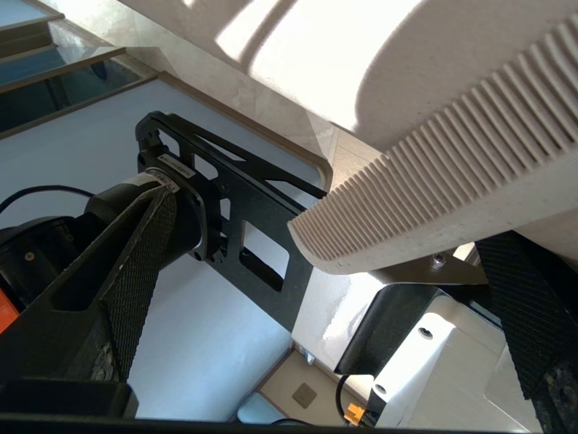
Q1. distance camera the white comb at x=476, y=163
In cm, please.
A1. I'd say 6.8 cm.

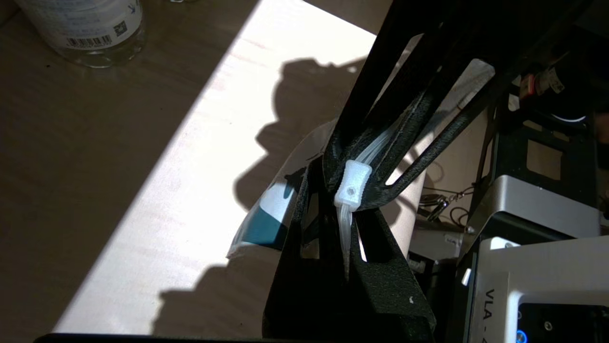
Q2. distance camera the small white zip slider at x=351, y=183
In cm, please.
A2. I'd say 9.1 cm.

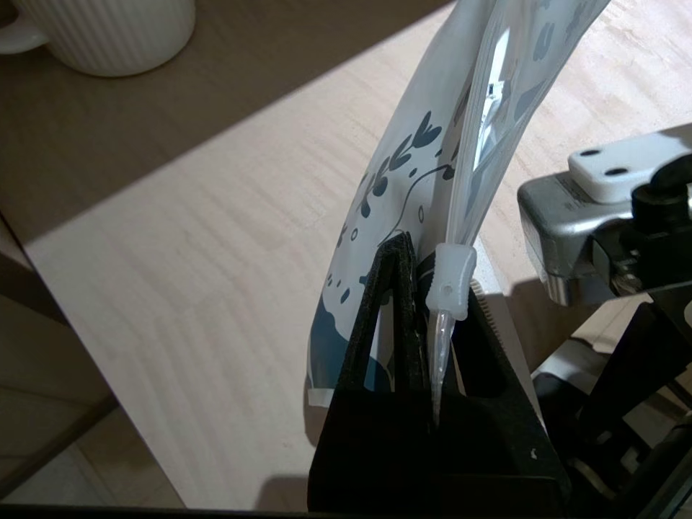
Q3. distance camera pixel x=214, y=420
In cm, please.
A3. I'd say 21.0 cm.

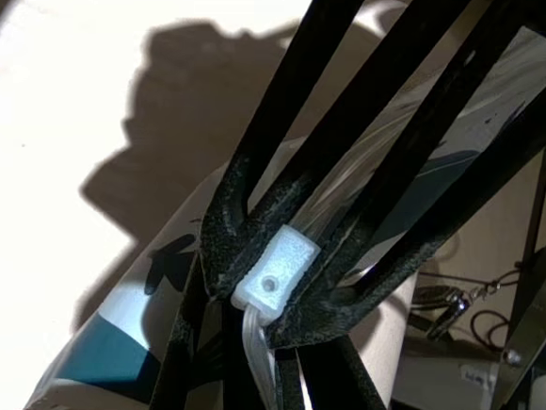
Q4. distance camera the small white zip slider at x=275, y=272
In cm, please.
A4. I'd say 9.0 cm.

